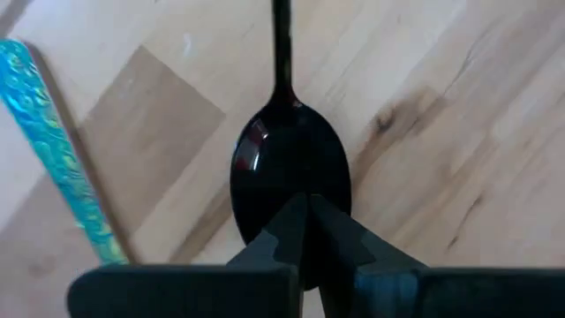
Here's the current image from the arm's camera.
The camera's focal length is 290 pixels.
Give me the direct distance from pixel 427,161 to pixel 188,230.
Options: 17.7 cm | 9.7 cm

9.7 cm

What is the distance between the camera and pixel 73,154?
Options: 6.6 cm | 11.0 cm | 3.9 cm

11.0 cm

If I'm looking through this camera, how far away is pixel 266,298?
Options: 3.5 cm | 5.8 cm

3.5 cm

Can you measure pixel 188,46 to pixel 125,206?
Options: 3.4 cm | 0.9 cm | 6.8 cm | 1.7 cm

6.8 cm

